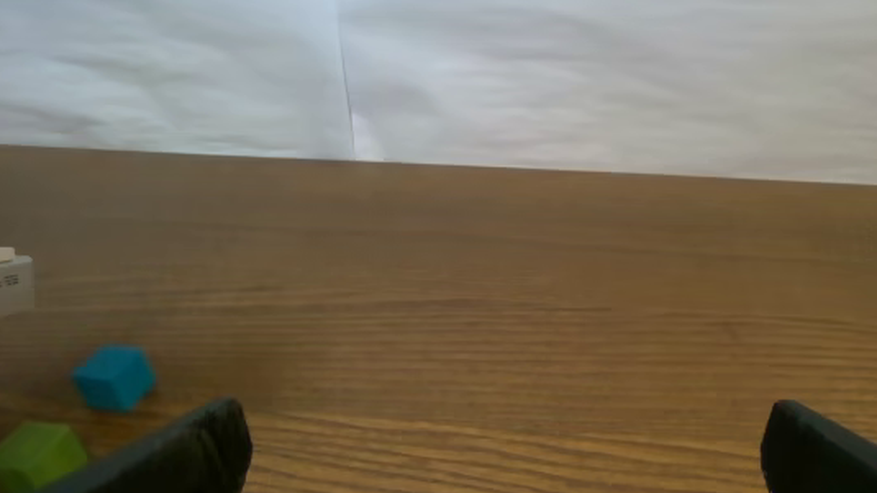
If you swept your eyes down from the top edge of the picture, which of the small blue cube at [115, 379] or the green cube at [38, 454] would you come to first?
the small blue cube
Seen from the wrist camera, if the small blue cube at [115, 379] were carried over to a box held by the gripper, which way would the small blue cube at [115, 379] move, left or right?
right
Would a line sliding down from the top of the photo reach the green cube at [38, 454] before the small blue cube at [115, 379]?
no
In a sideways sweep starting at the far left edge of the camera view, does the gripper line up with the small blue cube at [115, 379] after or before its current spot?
before
